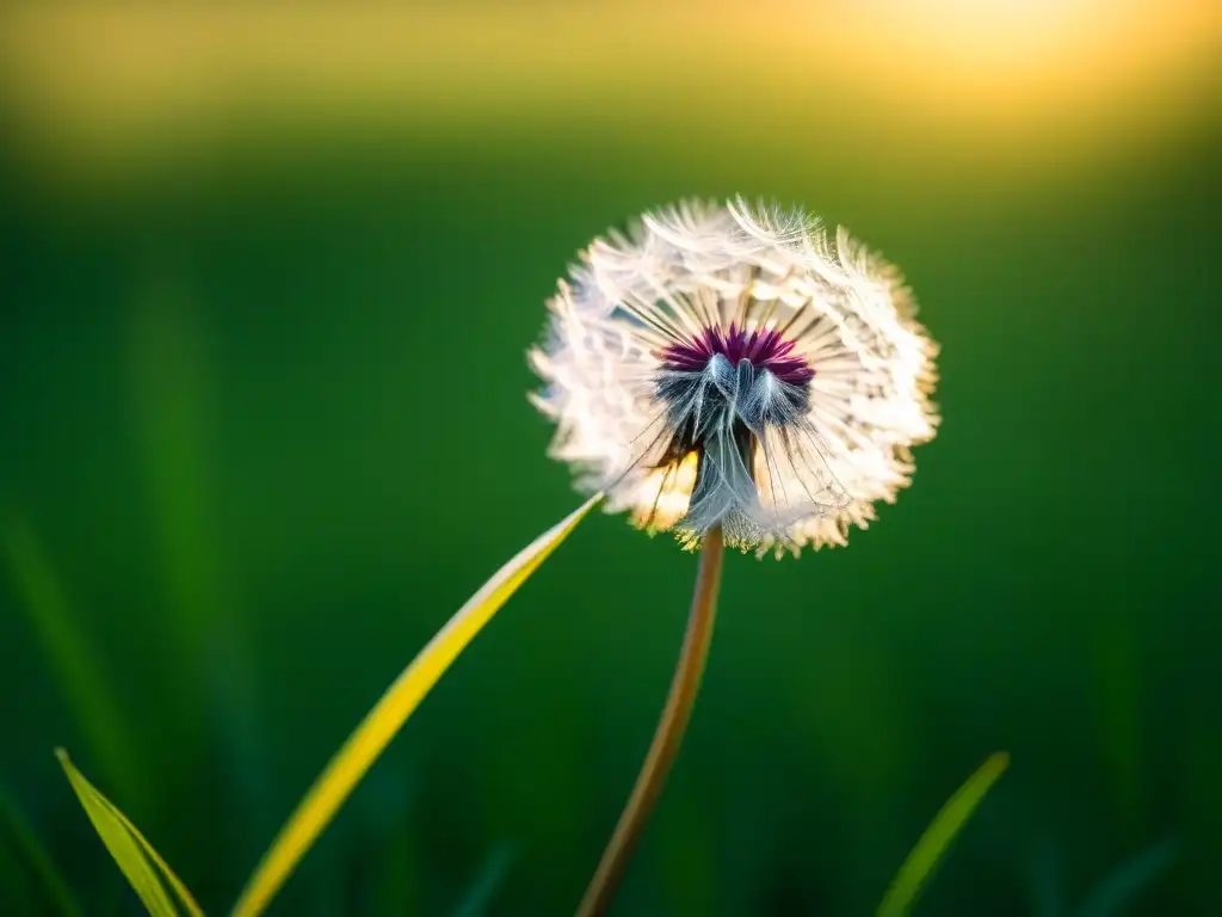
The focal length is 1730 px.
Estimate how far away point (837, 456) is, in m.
0.191
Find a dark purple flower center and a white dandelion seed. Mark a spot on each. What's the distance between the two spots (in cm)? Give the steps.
Dark purple flower center: at (739, 351), depth ~ 18.7 cm
White dandelion seed: at (739, 377), depth ~ 18.2 cm
Difference in the image plane ~ 0.3 cm
Depth difference = 18.7 - 18.2 = 0.5 cm
Straight-line distance = sqrt(difference in the image plane**2 + depth difference**2) = sqrt(0.3**2 + 0.5**2) = 0.6 cm
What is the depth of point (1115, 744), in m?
0.236
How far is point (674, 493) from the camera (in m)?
0.185
